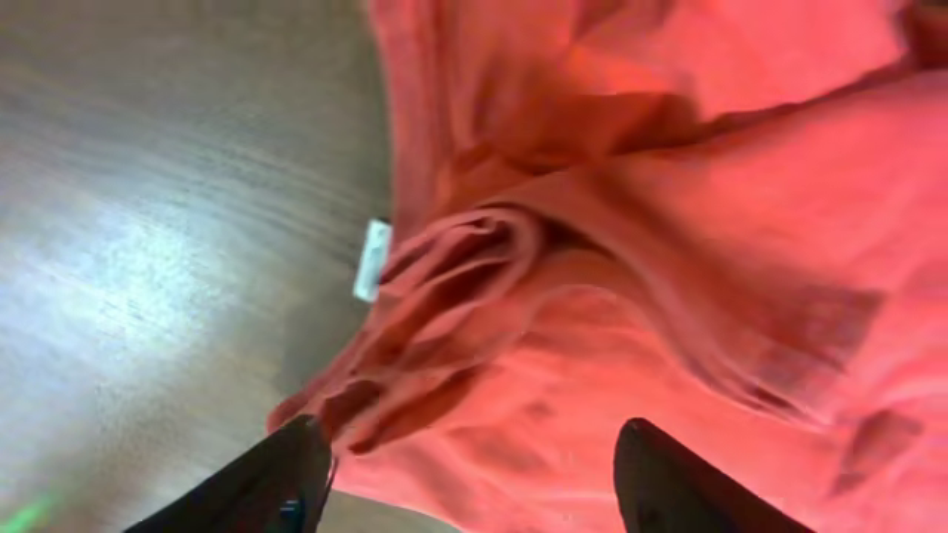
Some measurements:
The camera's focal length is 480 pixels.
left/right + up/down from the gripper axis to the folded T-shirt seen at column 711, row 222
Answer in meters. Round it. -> right: 0.07; up: 0.02
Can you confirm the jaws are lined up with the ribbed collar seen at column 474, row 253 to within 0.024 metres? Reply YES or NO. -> YES
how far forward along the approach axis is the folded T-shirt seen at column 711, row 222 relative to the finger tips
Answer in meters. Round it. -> 0.06
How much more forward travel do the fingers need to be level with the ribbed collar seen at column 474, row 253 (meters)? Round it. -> 0.06
